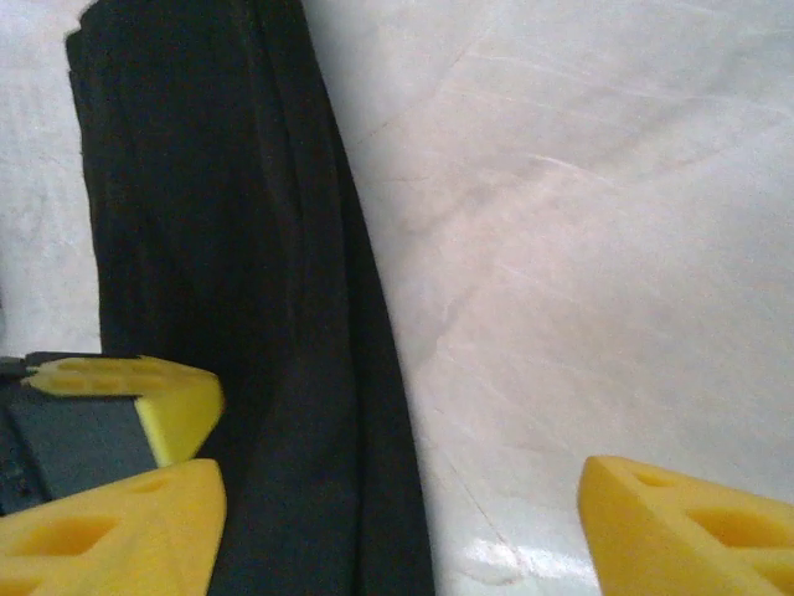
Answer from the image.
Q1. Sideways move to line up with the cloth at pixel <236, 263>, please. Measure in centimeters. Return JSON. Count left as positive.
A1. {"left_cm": 7.0}

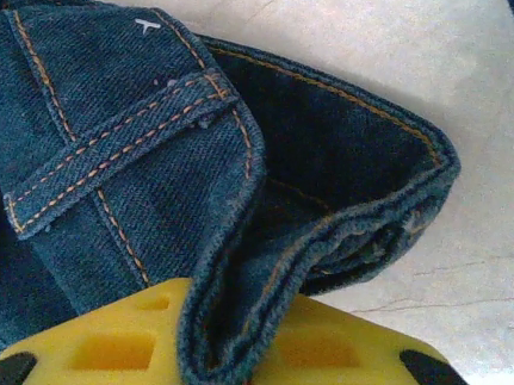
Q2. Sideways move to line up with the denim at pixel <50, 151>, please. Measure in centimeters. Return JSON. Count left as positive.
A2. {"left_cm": 3.9}

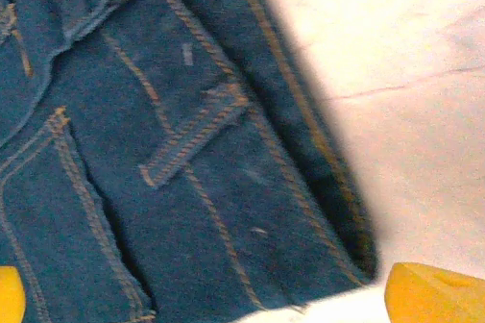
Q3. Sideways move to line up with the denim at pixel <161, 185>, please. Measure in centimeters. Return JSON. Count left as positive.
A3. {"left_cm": 1.8}

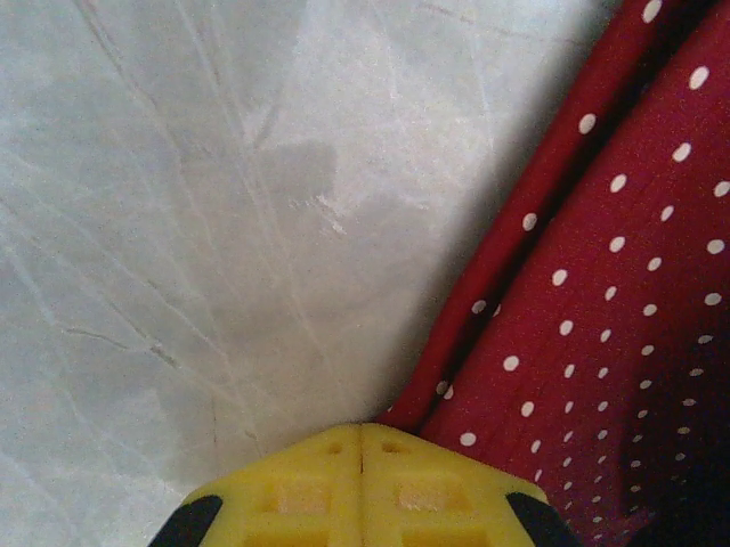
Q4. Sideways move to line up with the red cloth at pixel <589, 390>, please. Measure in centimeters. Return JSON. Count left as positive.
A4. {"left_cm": -4.8}

